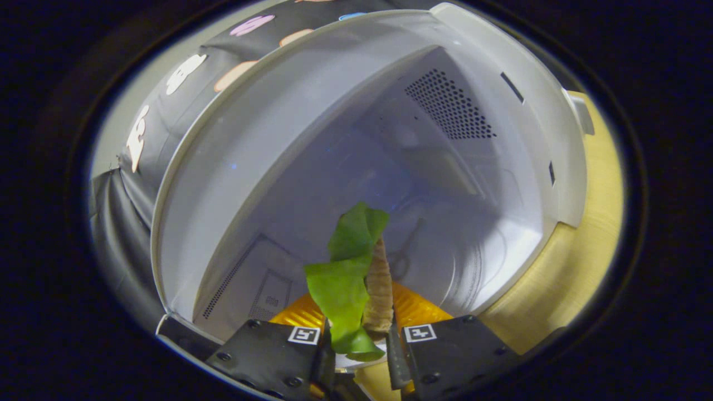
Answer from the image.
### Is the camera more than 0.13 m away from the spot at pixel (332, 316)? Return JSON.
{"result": false}

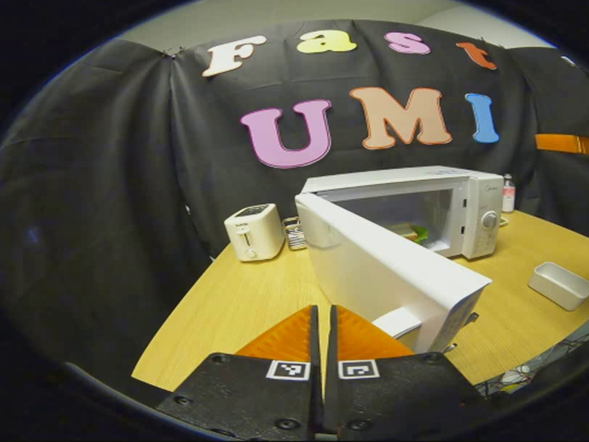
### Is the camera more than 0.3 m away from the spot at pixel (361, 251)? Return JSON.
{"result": false}

